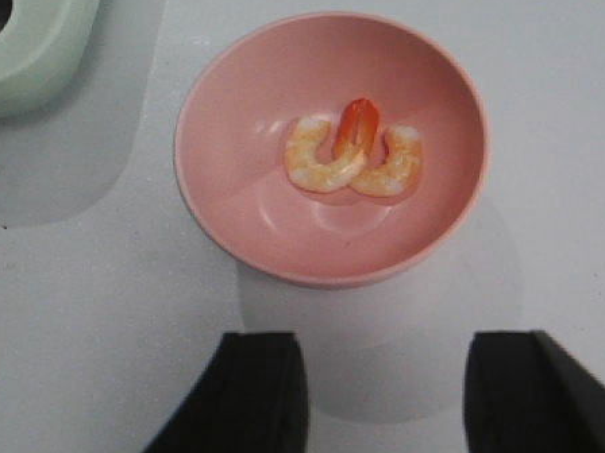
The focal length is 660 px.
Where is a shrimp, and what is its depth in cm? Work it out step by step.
Pixel: (390, 178)
Edge pixels: (373, 195), (416, 130)
Span in pixels = sqrt((416 - 373)^2 + (195 - 130)^2) = 78 px
Physical span: about 4.0 cm
Depth = focal length * physical span / span in pixels = 660 * 4.0 / 78 = 33.8 cm
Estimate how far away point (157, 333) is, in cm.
30.9
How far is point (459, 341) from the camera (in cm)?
30.8
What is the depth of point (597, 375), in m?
0.302
